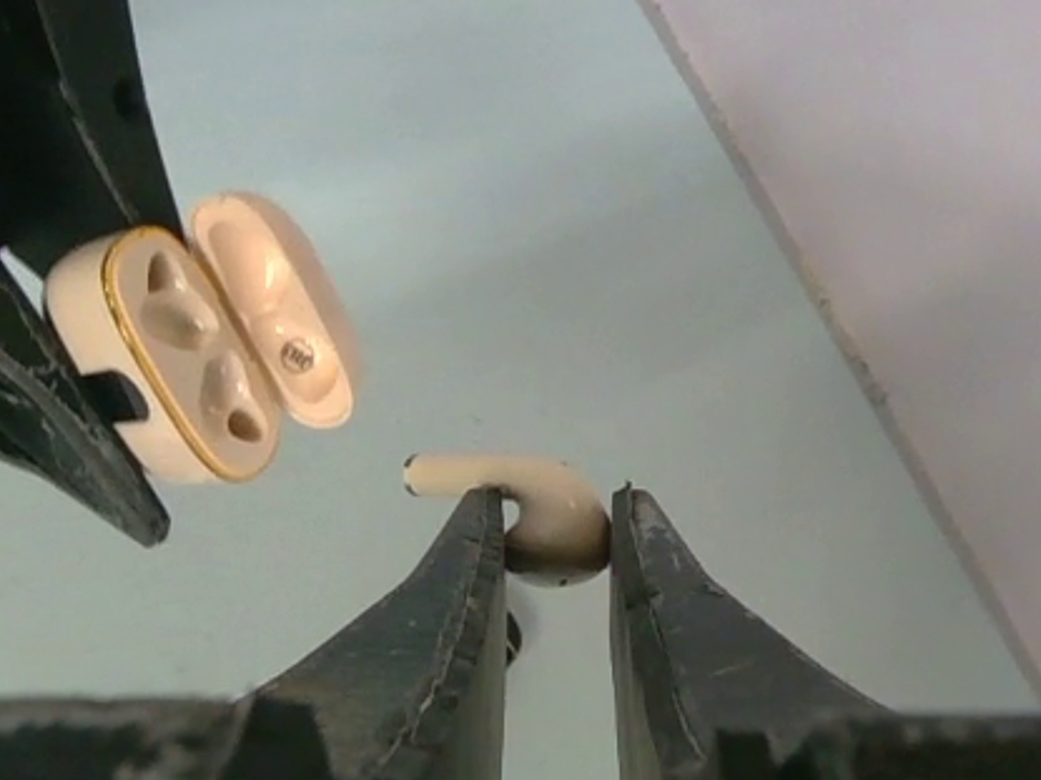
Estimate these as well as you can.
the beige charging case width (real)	1.6 inches
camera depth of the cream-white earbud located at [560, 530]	5.6 inches
